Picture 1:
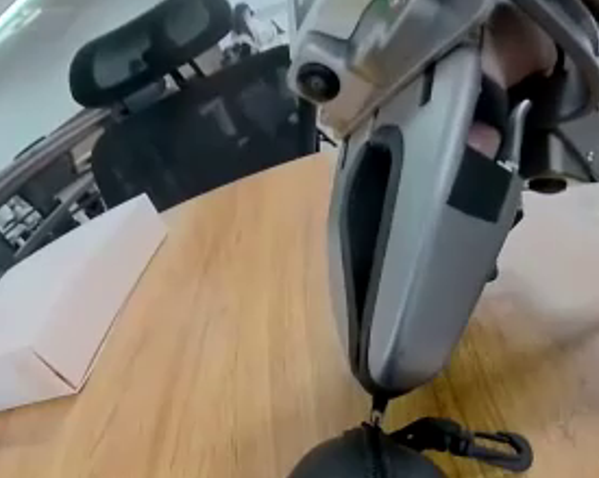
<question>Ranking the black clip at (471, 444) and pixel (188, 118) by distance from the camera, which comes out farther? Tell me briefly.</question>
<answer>Farther: pixel (188, 118)</answer>
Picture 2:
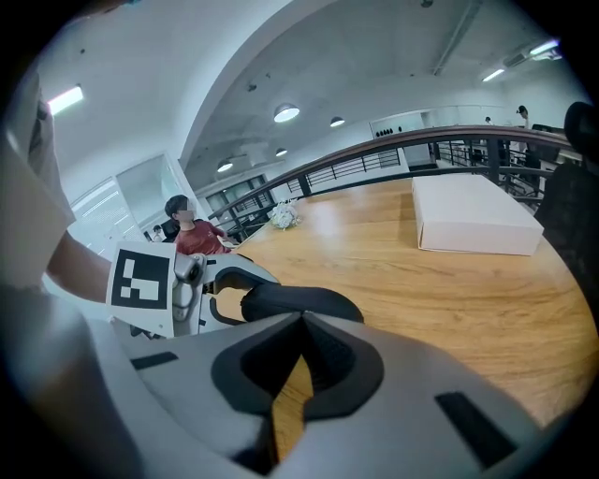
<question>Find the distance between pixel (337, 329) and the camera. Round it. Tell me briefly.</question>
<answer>About 0.07 m from the camera.</answer>
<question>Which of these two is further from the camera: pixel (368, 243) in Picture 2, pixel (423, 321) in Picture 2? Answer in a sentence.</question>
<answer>I think pixel (368, 243) in Picture 2.</answer>
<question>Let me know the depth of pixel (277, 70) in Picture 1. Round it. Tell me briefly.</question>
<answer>0.61 m.</answer>
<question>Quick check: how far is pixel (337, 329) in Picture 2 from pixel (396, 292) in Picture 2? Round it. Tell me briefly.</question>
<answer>Close to 0.15 m.</answer>
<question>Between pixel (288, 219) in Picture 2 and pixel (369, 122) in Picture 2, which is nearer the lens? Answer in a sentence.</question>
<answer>Pixel (288, 219) in Picture 2 is the nearer one.</answer>
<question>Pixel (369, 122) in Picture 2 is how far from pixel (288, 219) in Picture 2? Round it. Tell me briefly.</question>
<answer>Looks like 6.09 m.</answer>
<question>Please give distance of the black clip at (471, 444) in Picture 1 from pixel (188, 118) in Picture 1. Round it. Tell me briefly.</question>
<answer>0.71 m or so.</answer>
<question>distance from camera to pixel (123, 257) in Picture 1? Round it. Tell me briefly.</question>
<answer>Maybe 0.34 m.</answer>
